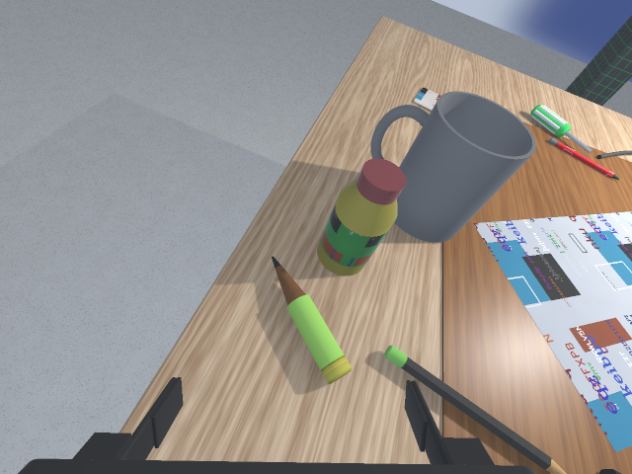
- Report the depth value at the pencil at <472, 410>.
- 8.9 inches
- how far away is the marker at <313, 328> from the camera in this shot
- 8.9 inches
- Which is closer to the camera if you compare the screwdriver at <555, 124> and point <123, 94>?
- the screwdriver at <555, 124>
- What's the depth of the pen at <583, 158> in this frame?
- 19.1 inches
- I want to know how far point <491, 200> is from the camera.
- 15.1 inches
